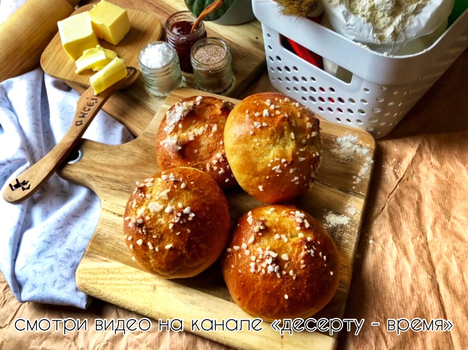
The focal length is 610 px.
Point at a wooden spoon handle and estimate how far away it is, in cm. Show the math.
Location: (64, 145)
Opposite edges: (11, 202), (129, 67)
Span in the image = √((129 − 11)² + (202 − 67)²) = 179 px
Physical span ≈ 16.7 cm
Depth = focal length × physical span / span in the image = 610 × 16.7 / 179 = 56.9 cm
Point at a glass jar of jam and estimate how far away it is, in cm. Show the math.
Location: (183, 36)
Opposite edges: (181, 11), (186, 71)
Span in the image = √((186 − 181)² + (71 − 11)²) = 60 px
Physical span ≈ 6.3 cm
Depth = focal length × physical span / span in the image = 610 × 6.3 / 60 = 64.0 cm
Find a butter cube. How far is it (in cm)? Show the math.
Location: (77, 34)
Opposite edges: (77, 14), (77, 59)
Span in the image = 59 − 14 = 45 px
Physical span ≈ 4.6 cm
Depth = focal length × physical span / span in the image = 610 × 4.6 / 45 = 62.4 cm
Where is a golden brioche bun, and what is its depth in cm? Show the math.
Location: (280, 264)
Opposite edges: (236, 225), (327, 303)
Span in the image = √((327 − 236)² + (303 − 225)²) = 120 px
Physical span ≈ 9.3 cm
Depth = focal length × physical span / span in the image = 610 × 9.3 / 120 = 47.3 cm
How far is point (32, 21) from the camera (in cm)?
66.1
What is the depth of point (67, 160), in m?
0.579
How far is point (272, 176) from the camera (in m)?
0.502
